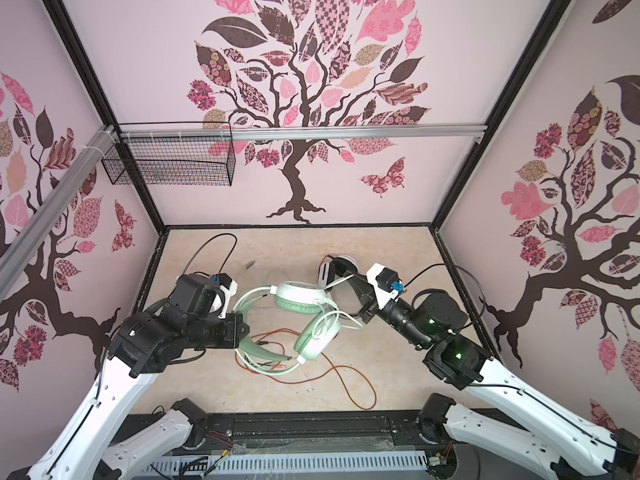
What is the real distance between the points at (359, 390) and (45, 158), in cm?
99.4
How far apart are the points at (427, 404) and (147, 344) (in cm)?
64.8
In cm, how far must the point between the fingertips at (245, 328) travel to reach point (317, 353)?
19.7
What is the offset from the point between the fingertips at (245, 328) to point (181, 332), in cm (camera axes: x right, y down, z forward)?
-7.1, -4.7, -20.3
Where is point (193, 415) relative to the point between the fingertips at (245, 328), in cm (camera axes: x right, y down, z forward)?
-11.8, 19.4, -0.3
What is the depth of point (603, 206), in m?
0.62
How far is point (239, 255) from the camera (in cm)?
115.5
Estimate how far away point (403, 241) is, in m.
1.19
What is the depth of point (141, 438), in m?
0.54
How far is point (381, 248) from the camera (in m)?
1.17
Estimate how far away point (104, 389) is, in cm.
39.0
